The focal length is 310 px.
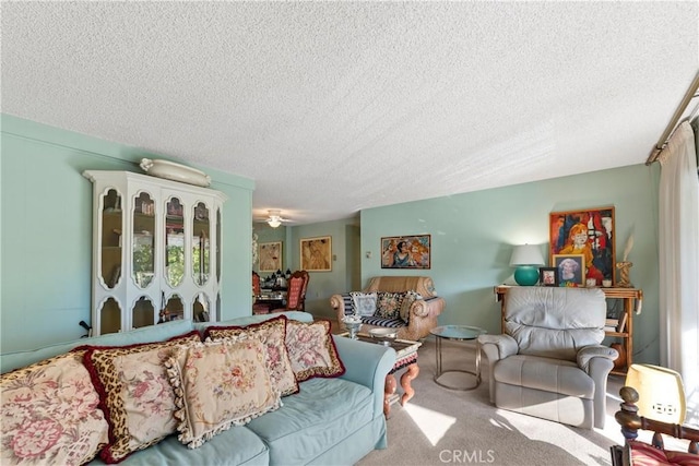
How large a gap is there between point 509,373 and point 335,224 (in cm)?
526

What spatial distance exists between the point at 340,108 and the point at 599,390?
106 inches

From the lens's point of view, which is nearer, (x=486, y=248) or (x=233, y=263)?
(x=233, y=263)

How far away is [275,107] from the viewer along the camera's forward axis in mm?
2094

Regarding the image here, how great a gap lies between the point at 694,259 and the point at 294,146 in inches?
131

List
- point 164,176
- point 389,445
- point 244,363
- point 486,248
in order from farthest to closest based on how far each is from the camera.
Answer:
point 486,248
point 164,176
point 389,445
point 244,363

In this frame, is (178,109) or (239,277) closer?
(178,109)

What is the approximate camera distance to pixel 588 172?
3830mm

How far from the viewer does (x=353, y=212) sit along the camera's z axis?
6410 millimetres

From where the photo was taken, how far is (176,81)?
1.77 m

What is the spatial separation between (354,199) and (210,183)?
2391mm

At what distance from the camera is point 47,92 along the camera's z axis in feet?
6.18

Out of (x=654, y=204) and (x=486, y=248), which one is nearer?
(x=654, y=204)

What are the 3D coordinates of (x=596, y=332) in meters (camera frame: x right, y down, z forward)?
(2.15, 0.86, 2.72)

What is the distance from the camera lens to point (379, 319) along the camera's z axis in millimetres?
4582

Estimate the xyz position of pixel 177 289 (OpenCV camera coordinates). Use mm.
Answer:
(-1511, 499, 2744)

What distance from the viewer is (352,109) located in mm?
2121

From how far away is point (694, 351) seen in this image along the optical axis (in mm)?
2367

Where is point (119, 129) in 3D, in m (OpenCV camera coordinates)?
(-1.78, -0.80, 2.42)

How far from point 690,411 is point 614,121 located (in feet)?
7.36

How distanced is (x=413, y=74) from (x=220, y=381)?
1.89 m

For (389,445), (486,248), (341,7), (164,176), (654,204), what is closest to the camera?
(341,7)

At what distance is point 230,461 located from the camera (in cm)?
130
